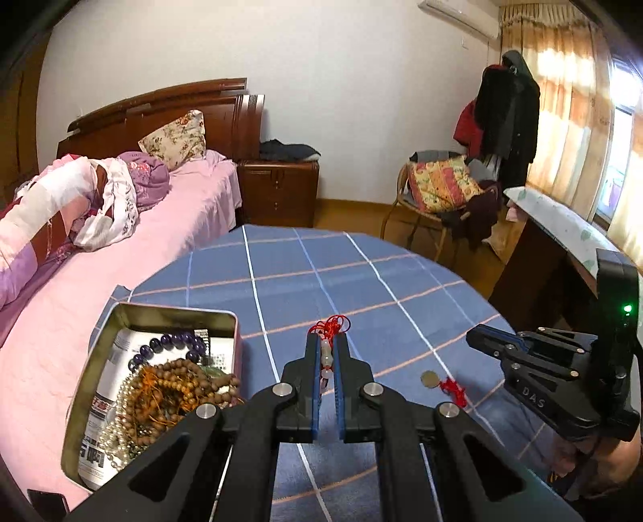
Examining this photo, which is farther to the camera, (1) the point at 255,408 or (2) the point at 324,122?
(2) the point at 324,122

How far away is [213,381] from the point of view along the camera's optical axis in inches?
6.64

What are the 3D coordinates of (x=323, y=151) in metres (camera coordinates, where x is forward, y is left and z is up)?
(1.816, 0.007, 1.014)

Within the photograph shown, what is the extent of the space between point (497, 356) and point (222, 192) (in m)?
1.277

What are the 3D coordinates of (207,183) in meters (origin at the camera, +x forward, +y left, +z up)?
(1.104, 0.596, 0.480)

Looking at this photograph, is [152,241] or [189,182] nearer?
[152,241]

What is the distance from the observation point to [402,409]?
67mm

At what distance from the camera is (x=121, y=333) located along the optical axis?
209 millimetres

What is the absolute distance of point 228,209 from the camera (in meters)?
1.216

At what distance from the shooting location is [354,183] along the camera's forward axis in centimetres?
203.1

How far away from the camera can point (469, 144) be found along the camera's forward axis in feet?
4.921

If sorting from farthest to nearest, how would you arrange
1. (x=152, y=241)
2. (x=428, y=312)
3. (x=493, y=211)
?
1. (x=493, y=211)
2. (x=152, y=241)
3. (x=428, y=312)

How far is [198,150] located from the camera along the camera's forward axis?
4.046 ft

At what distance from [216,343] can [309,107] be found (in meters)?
1.907

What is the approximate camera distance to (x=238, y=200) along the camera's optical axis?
4.674 feet

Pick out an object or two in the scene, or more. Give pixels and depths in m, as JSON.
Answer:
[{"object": "open rectangular metal tin", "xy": [160, 312], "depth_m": 0.218}]

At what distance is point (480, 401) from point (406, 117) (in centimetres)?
215.8

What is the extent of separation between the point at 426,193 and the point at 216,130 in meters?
1.411
